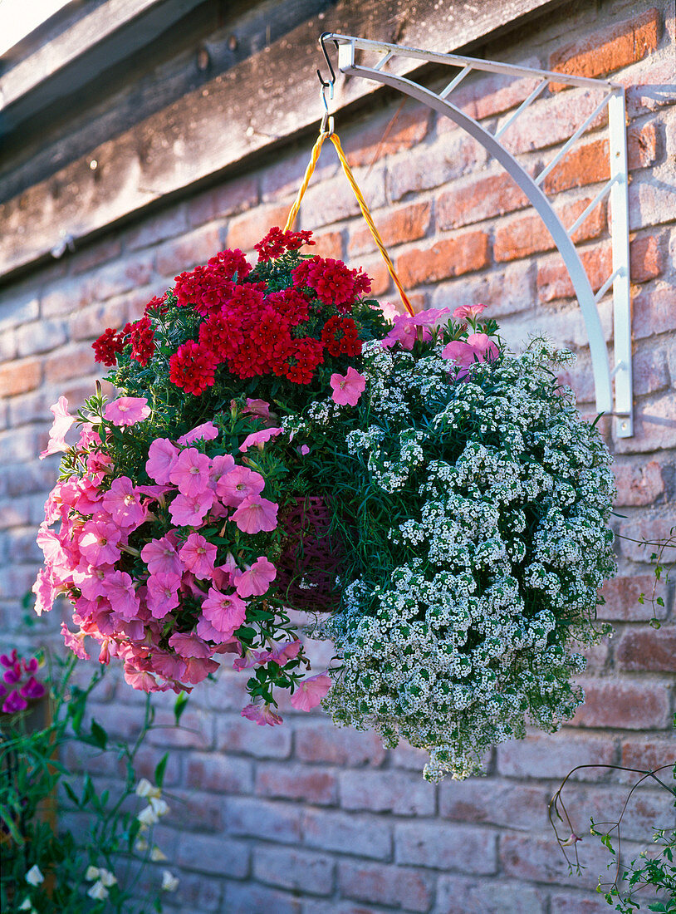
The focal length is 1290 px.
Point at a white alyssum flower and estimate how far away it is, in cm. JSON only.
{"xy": [467, 552], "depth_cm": 151.8}
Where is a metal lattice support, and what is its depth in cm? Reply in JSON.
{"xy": [538, 194], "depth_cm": 191.6}
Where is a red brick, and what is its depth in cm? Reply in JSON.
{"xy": [556, 756], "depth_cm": 212.0}
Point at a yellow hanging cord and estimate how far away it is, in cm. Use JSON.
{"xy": [359, 201], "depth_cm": 175.1}
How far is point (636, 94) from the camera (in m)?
2.007
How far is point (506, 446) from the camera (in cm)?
157.5
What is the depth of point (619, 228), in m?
2.019
